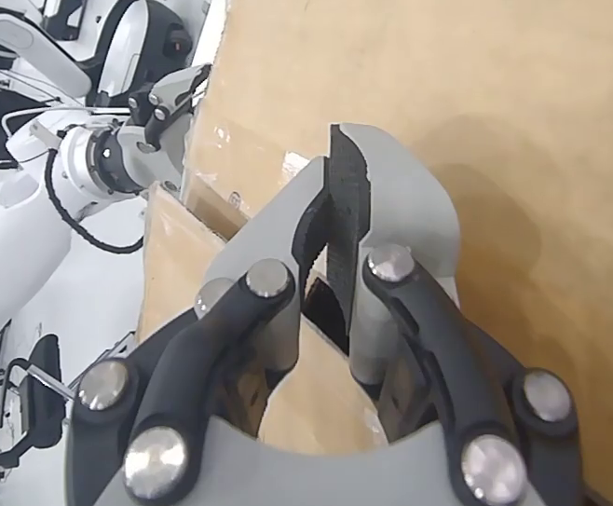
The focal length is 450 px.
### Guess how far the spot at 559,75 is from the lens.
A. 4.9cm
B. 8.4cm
B.

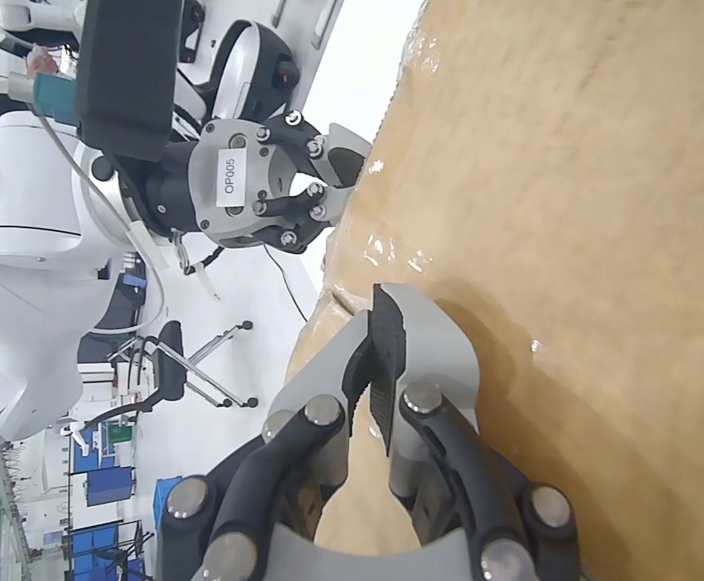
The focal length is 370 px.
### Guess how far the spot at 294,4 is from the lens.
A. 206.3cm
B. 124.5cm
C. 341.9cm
A.

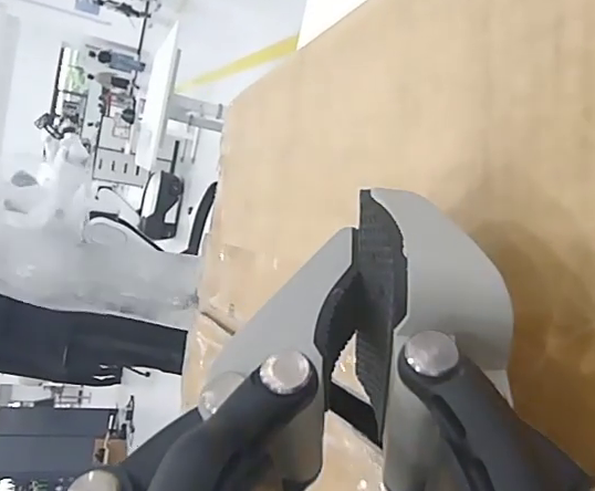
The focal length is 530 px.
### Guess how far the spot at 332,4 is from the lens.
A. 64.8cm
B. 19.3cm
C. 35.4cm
A.

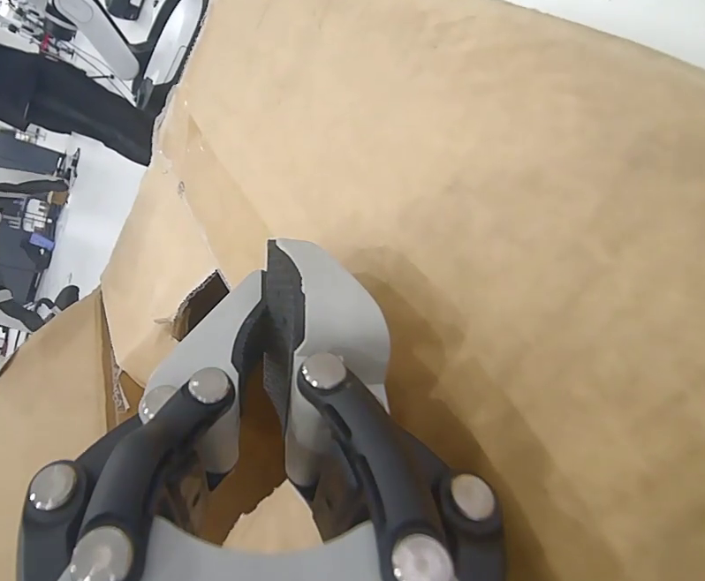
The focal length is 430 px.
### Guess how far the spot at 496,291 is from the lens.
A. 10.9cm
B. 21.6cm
A.

